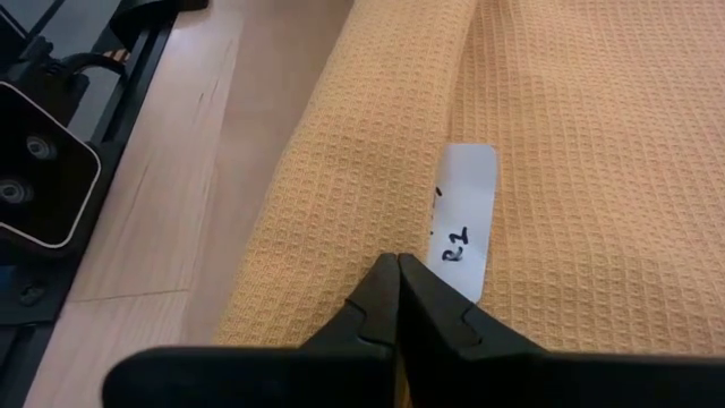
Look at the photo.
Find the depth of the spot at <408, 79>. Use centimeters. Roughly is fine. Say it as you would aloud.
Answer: Thirteen centimetres
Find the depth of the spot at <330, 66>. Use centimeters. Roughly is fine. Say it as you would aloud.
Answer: Fourteen centimetres
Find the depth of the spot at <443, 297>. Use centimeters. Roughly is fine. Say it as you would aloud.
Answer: Eight centimetres
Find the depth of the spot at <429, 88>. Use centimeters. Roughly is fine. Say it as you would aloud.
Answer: Thirteen centimetres
